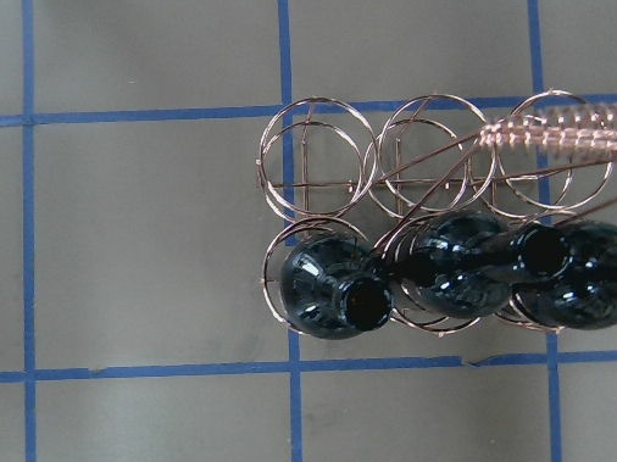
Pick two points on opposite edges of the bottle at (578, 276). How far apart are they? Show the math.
True span ~ 6.9 cm
Opposite edges: (578, 222), (578, 328)
Span in the image = 328 - 222 = 106 px
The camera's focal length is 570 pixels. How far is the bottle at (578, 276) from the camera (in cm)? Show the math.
Distance = focal length * true span / span in the image = 570 * 6.9 / 106 = 37.1 cm
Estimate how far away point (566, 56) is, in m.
0.526
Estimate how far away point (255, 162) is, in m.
0.525
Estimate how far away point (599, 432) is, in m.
0.517
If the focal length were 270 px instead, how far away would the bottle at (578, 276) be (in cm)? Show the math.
Distance = focal length * true span / span in the image = 270 * 6.9 / 106 = 17.6 cm
